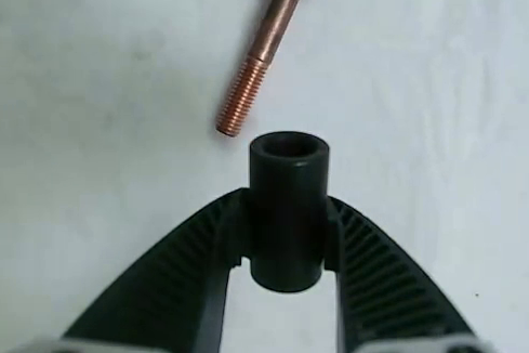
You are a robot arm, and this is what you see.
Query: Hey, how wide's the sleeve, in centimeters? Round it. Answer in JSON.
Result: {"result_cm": 2}
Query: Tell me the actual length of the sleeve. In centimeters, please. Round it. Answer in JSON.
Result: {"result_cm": 4}
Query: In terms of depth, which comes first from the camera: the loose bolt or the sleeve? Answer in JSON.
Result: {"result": "sleeve"}
